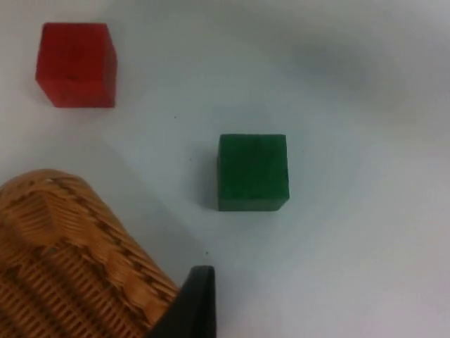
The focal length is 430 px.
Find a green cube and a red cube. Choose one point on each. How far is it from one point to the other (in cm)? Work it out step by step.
Green cube: at (252, 161), depth: about 30.6 cm
Red cube: at (77, 59), depth: about 32.4 cm
Offset in the image plane: about 15.0 cm
Depth offset = 32.4 - 30.6 = 1.8 cm
Total distance = sqrt(offset in the image plane^2 + depth offset^2) = sqrt(15.0^2 + 1.8^2) = 15.1 cm
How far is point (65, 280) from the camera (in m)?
0.312
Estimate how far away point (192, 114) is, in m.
0.370
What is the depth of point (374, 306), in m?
0.329
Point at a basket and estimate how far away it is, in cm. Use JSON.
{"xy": [77, 278], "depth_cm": 31.3}
